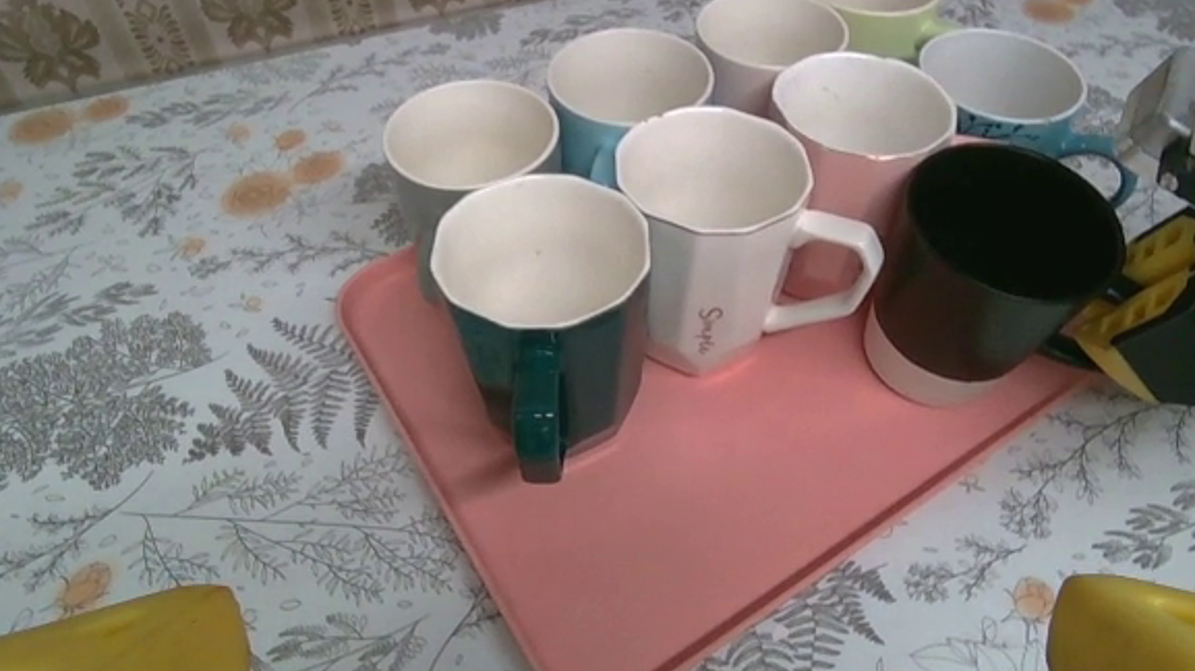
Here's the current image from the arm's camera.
Does the black mug @ (1007, 243) fit in 30 centimetres of space side to side?
Yes.
Does the handle @ (537, 371) fit in 4 centimetres of space side to side?
Yes.
Between the tray and the handle @ (537, 371), which is nearer the lens?
The handle.
